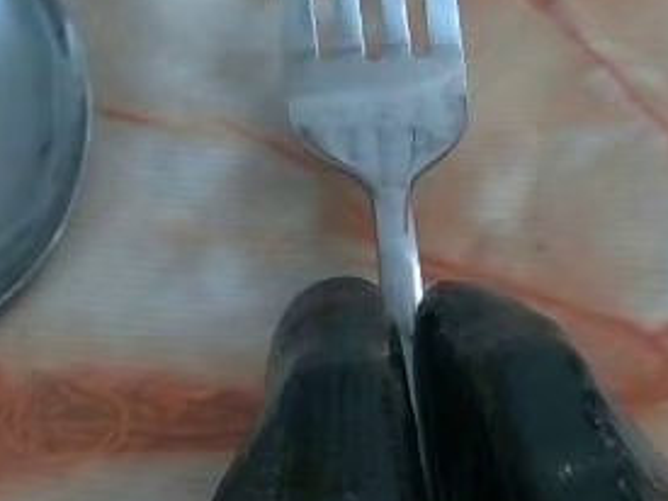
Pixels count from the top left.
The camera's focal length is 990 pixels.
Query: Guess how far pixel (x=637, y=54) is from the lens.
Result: The camera is 14.3 cm from pixel (x=637, y=54).
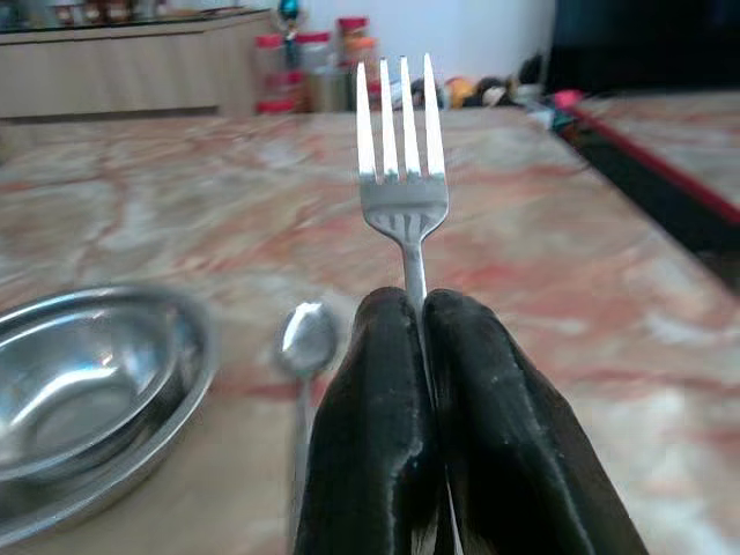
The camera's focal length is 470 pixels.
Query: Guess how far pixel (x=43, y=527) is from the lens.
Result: The camera is 16.6 cm from pixel (x=43, y=527).
